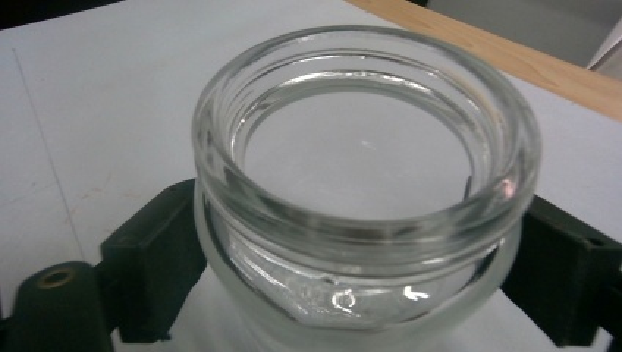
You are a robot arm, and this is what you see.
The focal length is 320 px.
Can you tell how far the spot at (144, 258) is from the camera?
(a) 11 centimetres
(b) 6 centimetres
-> (b)
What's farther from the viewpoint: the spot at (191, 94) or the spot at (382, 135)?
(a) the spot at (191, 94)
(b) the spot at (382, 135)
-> (a)
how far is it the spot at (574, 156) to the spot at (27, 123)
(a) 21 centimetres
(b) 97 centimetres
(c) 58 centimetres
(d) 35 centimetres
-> (d)
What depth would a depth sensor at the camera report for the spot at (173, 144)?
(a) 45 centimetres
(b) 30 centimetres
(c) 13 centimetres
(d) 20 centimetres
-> (d)
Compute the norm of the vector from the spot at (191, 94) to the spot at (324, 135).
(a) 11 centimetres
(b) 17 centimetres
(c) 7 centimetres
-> (a)
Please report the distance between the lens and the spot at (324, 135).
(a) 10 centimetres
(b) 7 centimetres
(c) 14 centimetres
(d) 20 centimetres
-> (d)
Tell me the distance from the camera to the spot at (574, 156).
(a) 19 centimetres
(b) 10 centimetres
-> (a)
